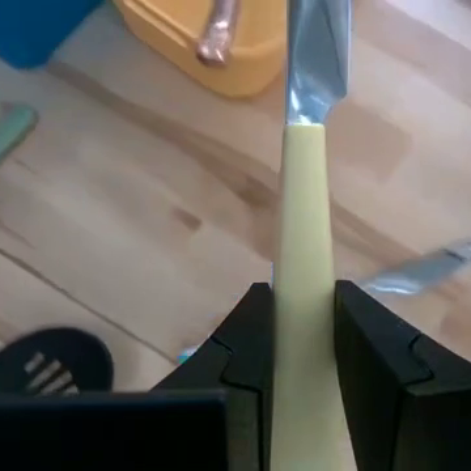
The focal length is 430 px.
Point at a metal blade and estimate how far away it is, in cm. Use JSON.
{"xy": [313, 67], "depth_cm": 10.5}
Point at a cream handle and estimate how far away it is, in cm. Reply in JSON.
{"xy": [304, 249], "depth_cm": 10.1}
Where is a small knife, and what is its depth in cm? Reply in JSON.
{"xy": [428, 268], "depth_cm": 28.8}
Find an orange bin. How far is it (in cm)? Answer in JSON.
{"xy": [244, 76], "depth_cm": 25.4}
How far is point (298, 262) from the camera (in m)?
0.100
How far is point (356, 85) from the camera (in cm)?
31.1
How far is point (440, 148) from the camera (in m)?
0.306
